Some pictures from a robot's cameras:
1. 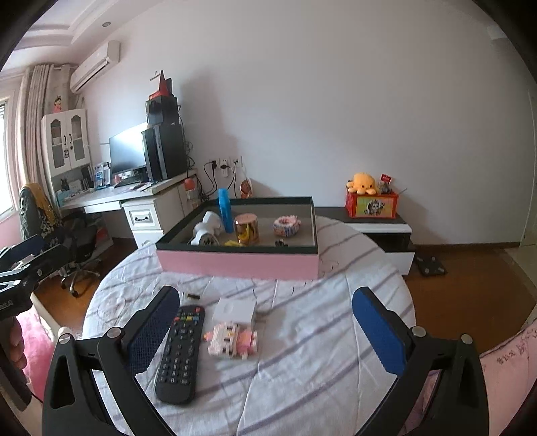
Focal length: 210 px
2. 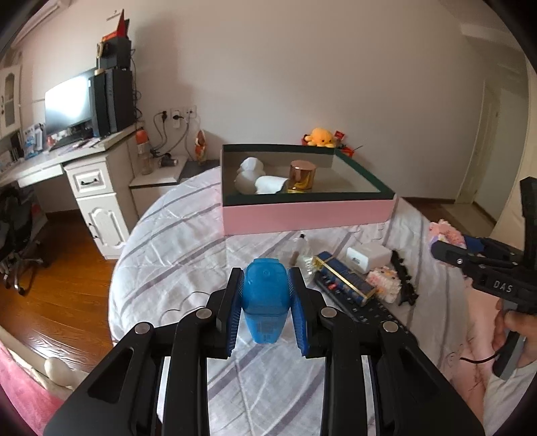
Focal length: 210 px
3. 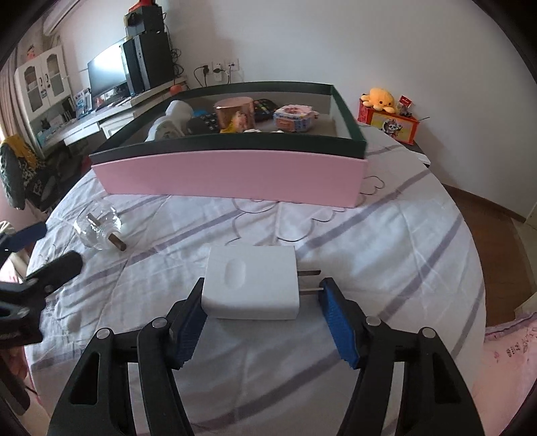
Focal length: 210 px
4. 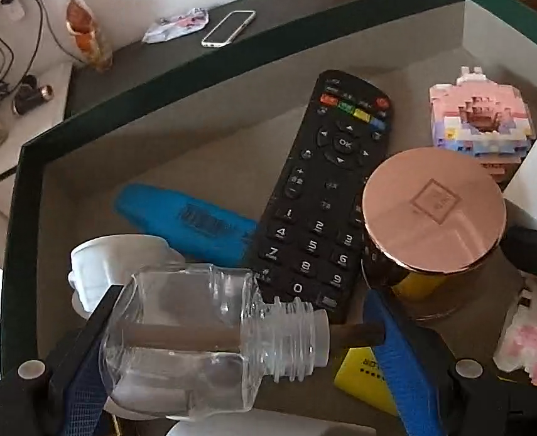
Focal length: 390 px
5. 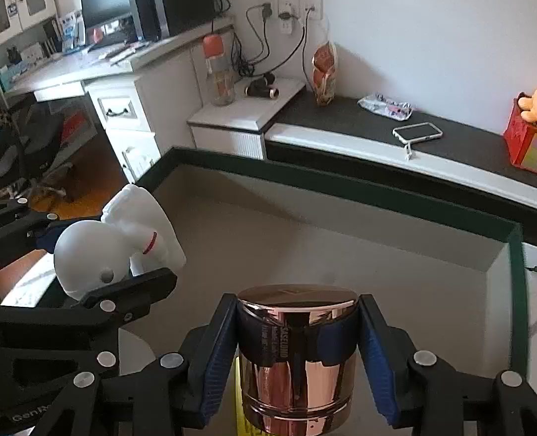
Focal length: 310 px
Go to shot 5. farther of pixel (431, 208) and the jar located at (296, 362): pixel (431, 208)
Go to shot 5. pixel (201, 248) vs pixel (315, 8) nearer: pixel (201, 248)
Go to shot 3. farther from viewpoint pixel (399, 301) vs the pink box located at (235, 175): the pink box located at (235, 175)
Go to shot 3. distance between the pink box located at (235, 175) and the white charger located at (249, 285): 0.090 meters
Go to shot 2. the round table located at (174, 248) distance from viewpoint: 0.241 meters
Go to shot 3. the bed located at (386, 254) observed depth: 0.124 meters
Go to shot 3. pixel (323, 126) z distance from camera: 0.260 meters
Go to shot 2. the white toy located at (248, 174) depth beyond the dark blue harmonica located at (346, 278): 0.139 meters
